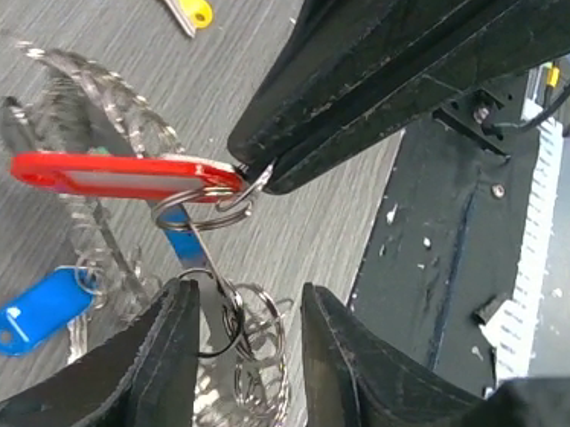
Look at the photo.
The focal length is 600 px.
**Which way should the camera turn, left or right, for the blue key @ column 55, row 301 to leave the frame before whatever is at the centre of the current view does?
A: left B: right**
B

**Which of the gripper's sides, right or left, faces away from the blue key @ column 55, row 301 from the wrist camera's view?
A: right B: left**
A

